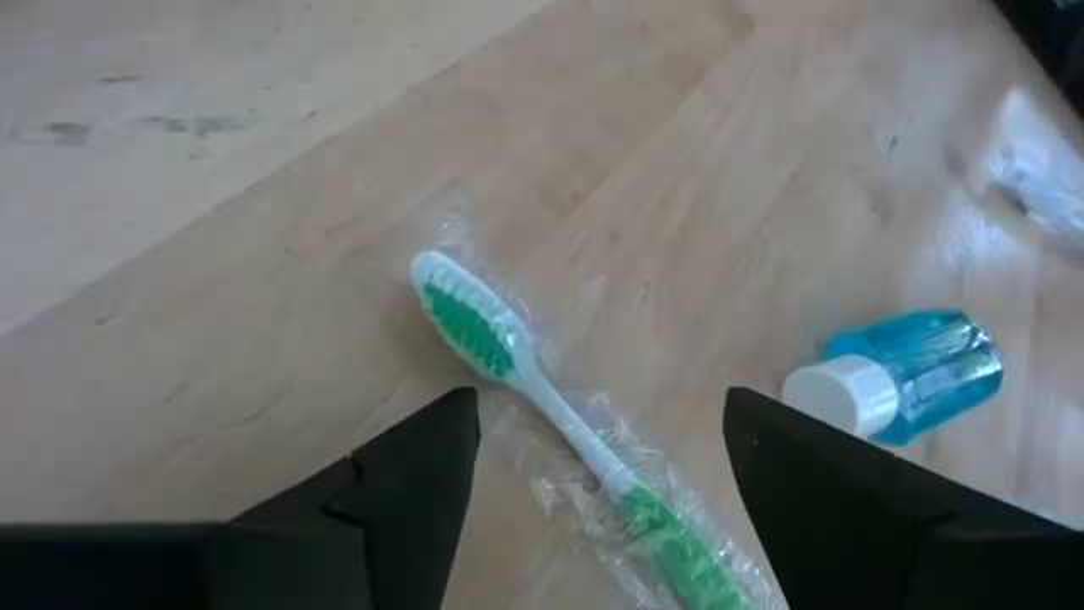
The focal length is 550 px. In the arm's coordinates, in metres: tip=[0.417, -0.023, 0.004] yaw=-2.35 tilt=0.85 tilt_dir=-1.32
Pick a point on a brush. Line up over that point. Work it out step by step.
Brush: pixel (551, 399)
Spot straight below the gripper: (566, 414)
Offset right in the image: about -0.004 m
Offset up in the image: about 0.003 m
Image right, in the arm's axes = (cos(yaw), sin(yaw)) = (cos(-2.35), sin(-2.35)) = (-0.703, -0.711)
Image up, in the arm's axes = (-sin(yaw), cos(yaw)) = (0.711, -0.703)
Move = offset right * image right + offset up * image up = -0.004 * (-0.703, -0.711) + 0.003 * (0.711, -0.703) = (0.005, 0.001) m
Goal = tip + move = (0.417, -0.023) + (0.005, 0.001) = (0.422, -0.022) m
Distance to move = sqrt(0.005^2 + 0.001^2) = 0.005 m
Lined up before the move (within 0.02 m)? 0.005 < 0.02, so yes
